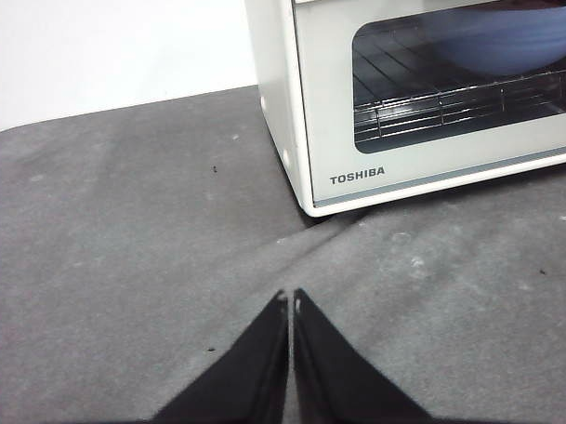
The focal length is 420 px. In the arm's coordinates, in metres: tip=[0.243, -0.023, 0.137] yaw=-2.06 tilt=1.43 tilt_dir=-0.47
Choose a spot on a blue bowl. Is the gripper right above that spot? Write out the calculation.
Blue bowl: pixel (490, 42)
Spot straight below the gripper: below the picture
Gap right in the picture ≈ 0.144 m
Gap up in the picture ≈ 0.219 m
Picture right, in the arm's axes = (cos(yaw), sin(yaw)) = (cos(-2.06), sin(-2.06)) = (-0.470, -0.883)
Picture up, in the arm's axes = (-sin(yaw), cos(yaw)) = (0.883, -0.470)
Move = gap right * picture right + gap up * picture up = 0.144 * (-0.470, -0.883) + 0.219 * (0.883, -0.470) = (0.126, -0.230) m
New position = tip + move = (0.243, -0.023) + (0.126, -0.230) = (0.369, -0.253) m
Length of the move = sqrt(0.126^2 + (-0.230)^2) = 0.262 m
Lined up (within 0.02 m)? 0.262 >= 0.02, so no
